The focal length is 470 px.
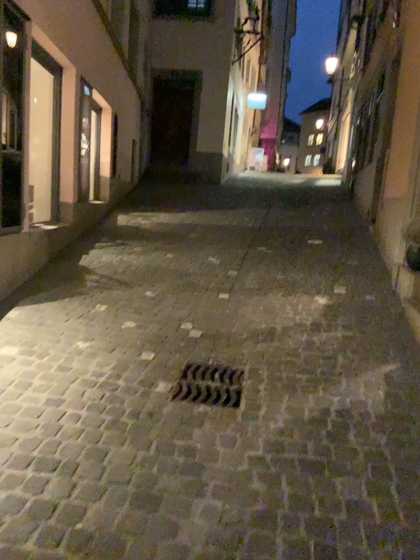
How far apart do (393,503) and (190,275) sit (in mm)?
3020

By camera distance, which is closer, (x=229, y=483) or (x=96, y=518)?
(x=96, y=518)

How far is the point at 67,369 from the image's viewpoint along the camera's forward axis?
104 inches

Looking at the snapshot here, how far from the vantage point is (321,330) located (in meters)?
3.38

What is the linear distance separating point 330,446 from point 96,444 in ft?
3.41

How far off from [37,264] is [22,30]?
6.21 feet

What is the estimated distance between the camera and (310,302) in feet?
12.9

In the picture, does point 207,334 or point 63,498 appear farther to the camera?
point 207,334

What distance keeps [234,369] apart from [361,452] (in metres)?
0.96

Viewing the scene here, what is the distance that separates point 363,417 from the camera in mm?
2318

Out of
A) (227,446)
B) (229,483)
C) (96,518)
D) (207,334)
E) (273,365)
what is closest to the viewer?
(96,518)

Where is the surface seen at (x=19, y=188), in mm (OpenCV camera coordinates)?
(-1450, -656, 3564)

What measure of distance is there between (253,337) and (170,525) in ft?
5.86

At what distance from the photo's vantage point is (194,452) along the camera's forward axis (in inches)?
79.5

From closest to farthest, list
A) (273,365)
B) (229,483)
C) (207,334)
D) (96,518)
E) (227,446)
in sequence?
(96,518) < (229,483) < (227,446) < (273,365) < (207,334)

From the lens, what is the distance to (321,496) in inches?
70.4

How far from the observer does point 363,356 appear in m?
2.97

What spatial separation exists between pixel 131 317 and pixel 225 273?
141 cm

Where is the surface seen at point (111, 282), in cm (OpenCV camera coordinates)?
(-87, 7, 417)

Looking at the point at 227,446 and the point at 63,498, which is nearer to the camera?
the point at 63,498

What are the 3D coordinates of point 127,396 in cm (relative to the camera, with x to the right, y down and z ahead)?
(-43, 64, 243)

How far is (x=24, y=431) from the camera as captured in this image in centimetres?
207

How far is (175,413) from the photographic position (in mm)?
2318
